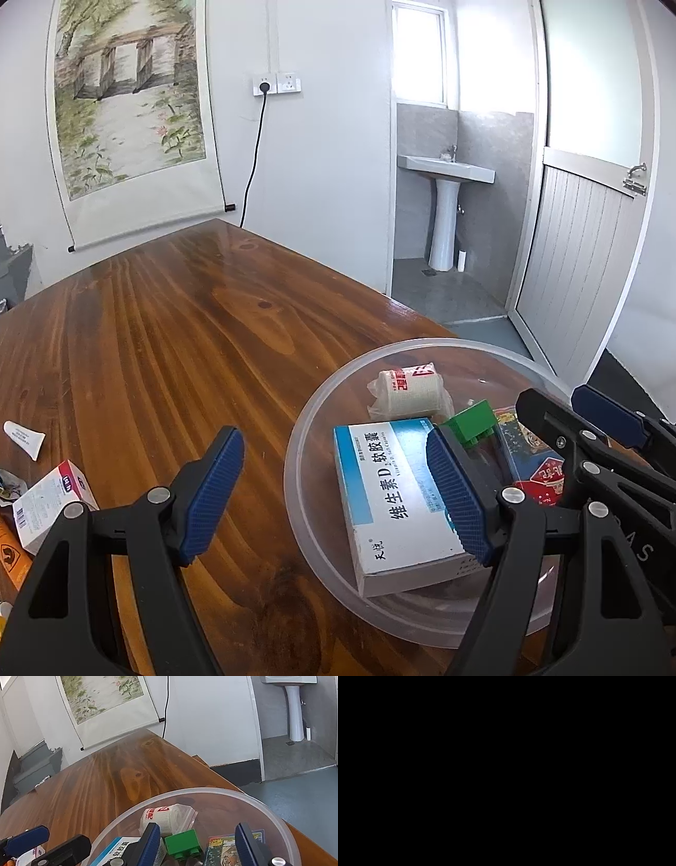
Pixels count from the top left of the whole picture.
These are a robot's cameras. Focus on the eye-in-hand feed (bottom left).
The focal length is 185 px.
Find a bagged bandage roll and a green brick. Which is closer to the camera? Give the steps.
Bagged bandage roll: at (164, 816), depth ≈ 20.2 cm
Green brick: at (184, 843), depth ≈ 16.9 cm
Comparison: 16.9 < 20.2
Closer to the camera: green brick
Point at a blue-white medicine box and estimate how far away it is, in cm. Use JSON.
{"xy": [116, 850], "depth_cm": 18.0}
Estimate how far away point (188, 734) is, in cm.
128.2
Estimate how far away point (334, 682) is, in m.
1.056
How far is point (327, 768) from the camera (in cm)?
136.5
